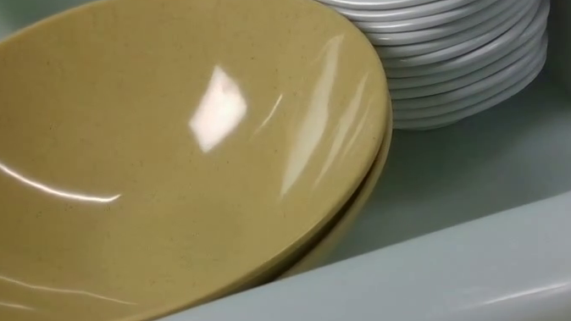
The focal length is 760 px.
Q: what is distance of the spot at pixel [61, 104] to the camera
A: Around 0.398m.
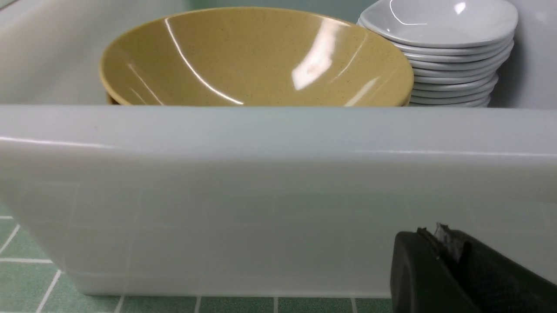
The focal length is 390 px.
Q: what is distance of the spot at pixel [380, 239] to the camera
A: Around 0.181m.
